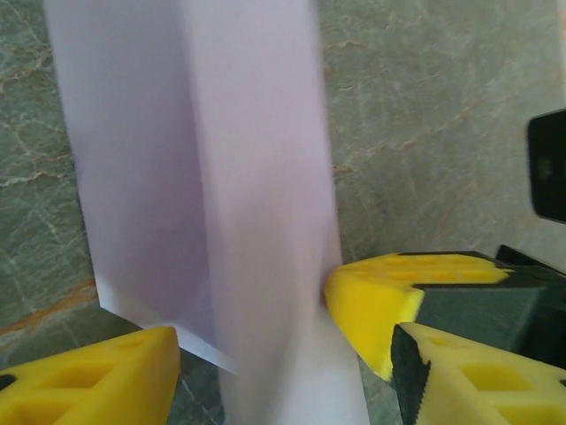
The distance between the lens and the spot at (315, 104) is 14.9 centimeters.
The distance between the lens and the spot at (420, 28) is 21.0 centimeters.
The distance between the lens and the spot at (402, 164) is 18.9 centimeters.
The distance between the lens and the spot at (236, 243) is 12.1 centimeters.
The distance between the lens and the spot at (298, 108) is 14.3 centimeters.
The distance between the lens and the spot at (308, 184) is 14.4 centimeters.
The spot at (39, 104) is at a depth of 8.7 centimeters.
